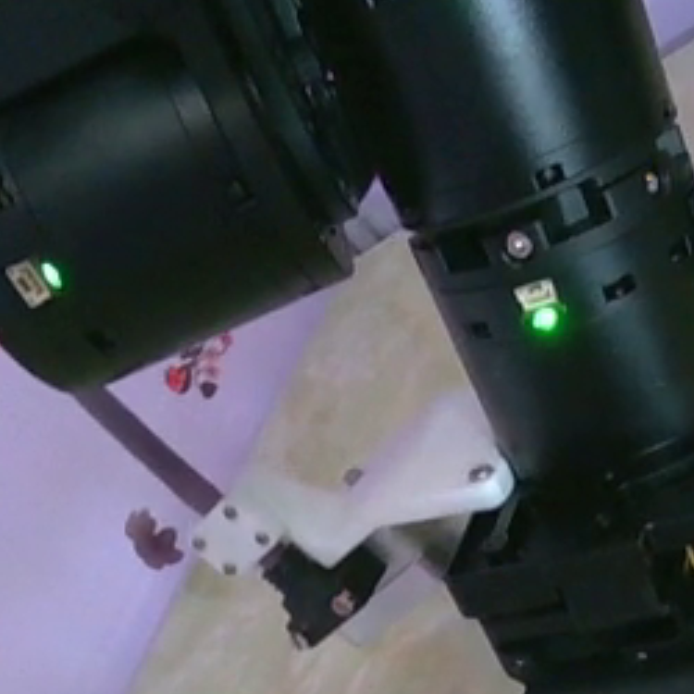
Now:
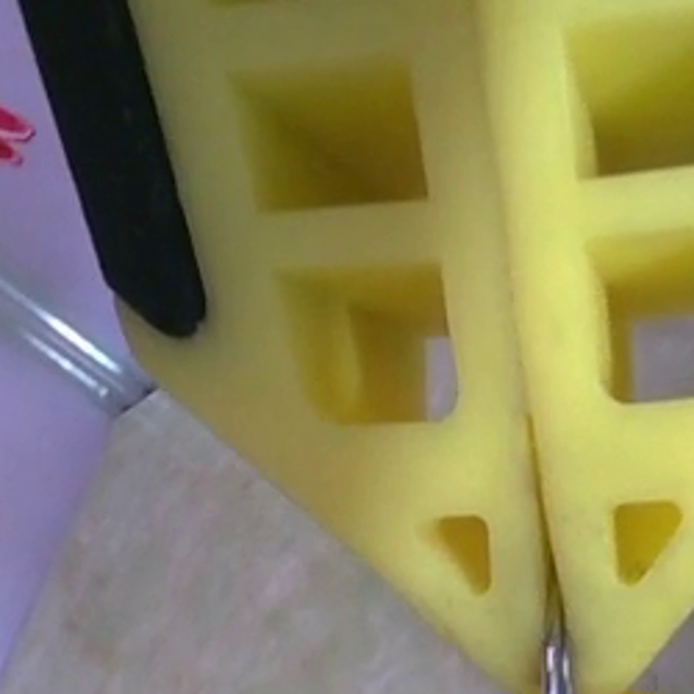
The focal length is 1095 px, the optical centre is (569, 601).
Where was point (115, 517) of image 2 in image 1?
[342, 354]
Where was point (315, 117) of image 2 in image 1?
moved
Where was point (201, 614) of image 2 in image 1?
hidden
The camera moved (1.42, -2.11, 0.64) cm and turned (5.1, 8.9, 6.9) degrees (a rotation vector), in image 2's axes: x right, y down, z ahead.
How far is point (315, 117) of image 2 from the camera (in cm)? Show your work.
Same point in image 1: it moved, so can't triangulate
Depth ≈ 6.6 cm
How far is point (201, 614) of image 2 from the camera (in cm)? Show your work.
Same point in image 1: hidden, so can't triangulate
Depth ≈ 54.0 cm
